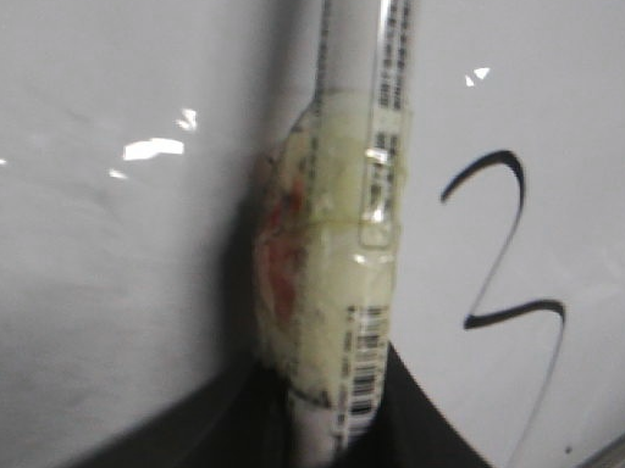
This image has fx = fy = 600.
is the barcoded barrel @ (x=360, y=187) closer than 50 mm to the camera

no

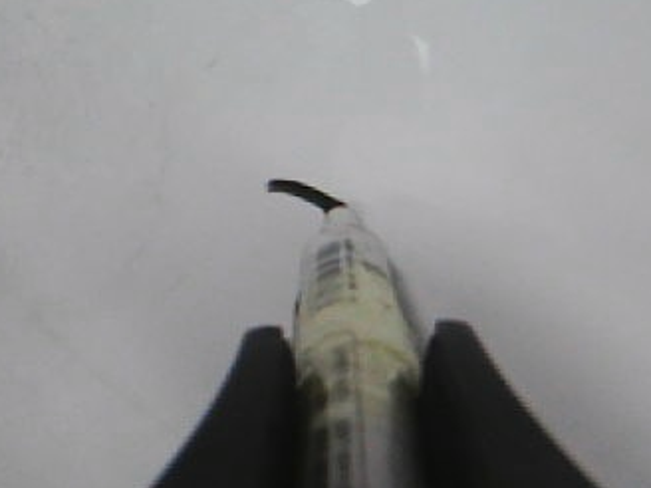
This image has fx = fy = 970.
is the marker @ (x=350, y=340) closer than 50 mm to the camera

no

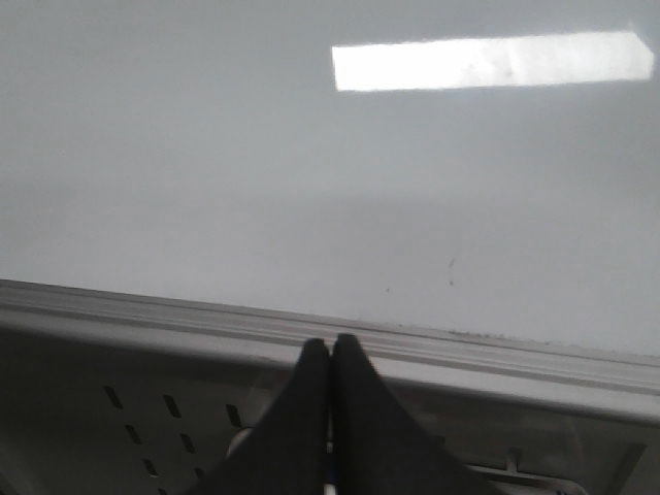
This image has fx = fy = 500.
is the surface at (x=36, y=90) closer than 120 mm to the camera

no

